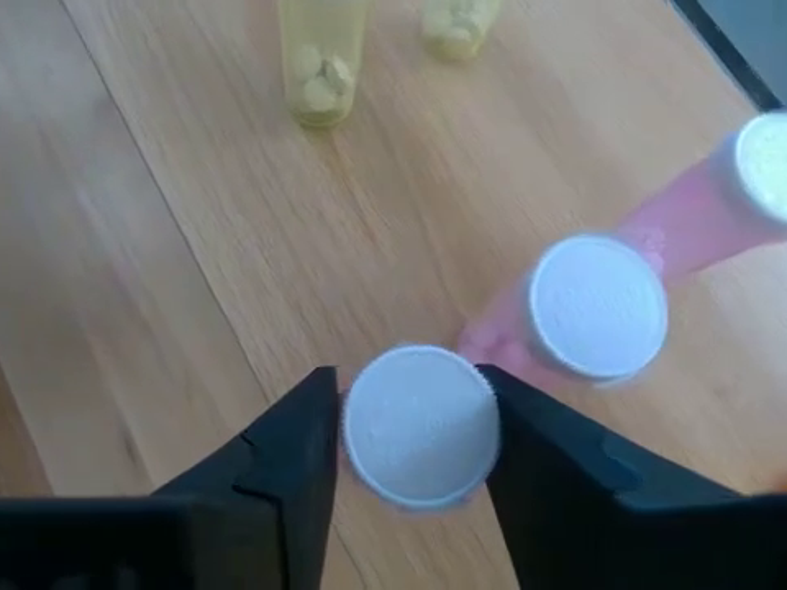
Is a gripper opening of 1cm wide enough to fit around the white cap seen at (x=420, y=420)?

No

Where the white-capped pink bottle seen at (x=569, y=328) is the reference, is the pale yellow bottle seen at (x=313, y=107) right or left of it in the photo?

Left

Hey, can you tell me whether the white cap seen at (x=420, y=420) is closer to the camera or farther from it than the pale yellow bottle seen at (x=313, y=107)?

Closer

For the white-capped pink bottle seen at (x=569, y=328), the stationary target, which direction must the white cap seen at (x=420, y=420) be moved horizontally in the image?

Right

The pale yellow bottle seen at (x=313, y=107) is the goal: which vertical direction on screen gets the white cap seen at (x=420, y=420) there?

Up

